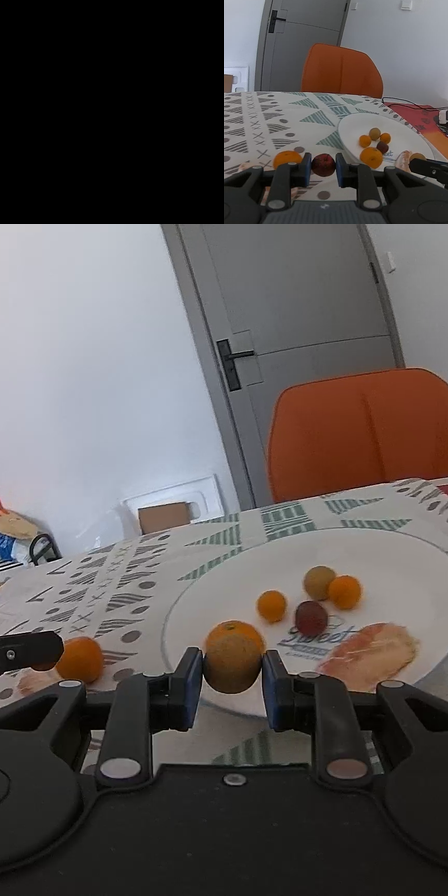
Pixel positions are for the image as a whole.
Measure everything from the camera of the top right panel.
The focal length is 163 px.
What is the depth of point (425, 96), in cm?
84.0
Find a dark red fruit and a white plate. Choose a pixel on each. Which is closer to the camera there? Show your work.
Dark red fruit: at (323, 164), depth ≈ 12.9 cm
White plate: at (408, 129), depth ≈ 34.4 cm
Comparison: 12.9 < 34.4
Closer to the camera: dark red fruit
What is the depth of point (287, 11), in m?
1.28
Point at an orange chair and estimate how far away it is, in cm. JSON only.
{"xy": [341, 71], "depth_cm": 81.8}
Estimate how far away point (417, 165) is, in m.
0.16
